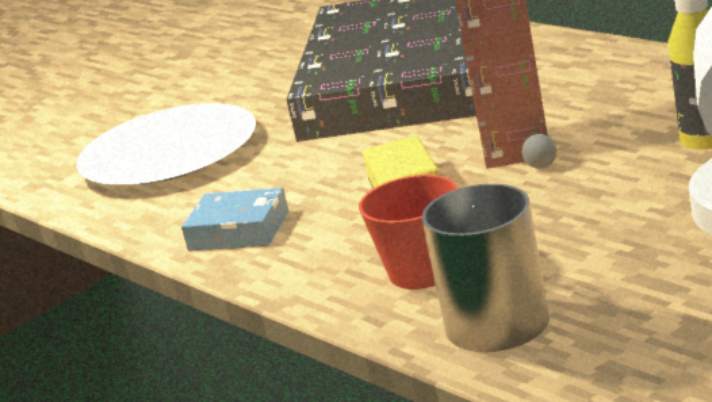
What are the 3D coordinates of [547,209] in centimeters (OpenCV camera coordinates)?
(18.4, 0.8, 147.4)

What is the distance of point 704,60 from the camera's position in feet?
4.262

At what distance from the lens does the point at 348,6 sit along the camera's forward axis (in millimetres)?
1970

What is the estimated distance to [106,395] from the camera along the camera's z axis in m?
2.743

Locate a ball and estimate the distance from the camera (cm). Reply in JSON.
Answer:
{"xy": [539, 150], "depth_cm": 153.5}

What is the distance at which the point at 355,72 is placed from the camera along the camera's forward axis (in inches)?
68.97

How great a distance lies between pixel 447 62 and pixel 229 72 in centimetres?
38.7

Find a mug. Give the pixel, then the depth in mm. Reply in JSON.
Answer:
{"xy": [486, 267], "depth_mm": 1232}

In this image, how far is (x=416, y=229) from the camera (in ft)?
4.414

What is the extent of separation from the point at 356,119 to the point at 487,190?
45.1cm

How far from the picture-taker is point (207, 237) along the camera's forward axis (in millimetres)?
1536

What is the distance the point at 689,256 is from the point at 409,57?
20.60 inches

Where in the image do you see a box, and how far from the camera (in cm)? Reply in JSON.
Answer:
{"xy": [382, 67], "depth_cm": 175.0}

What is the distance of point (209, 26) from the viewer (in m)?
2.189

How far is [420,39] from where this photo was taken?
5.920ft

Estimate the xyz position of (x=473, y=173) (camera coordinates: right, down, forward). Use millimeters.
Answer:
(120, -28, 1578)
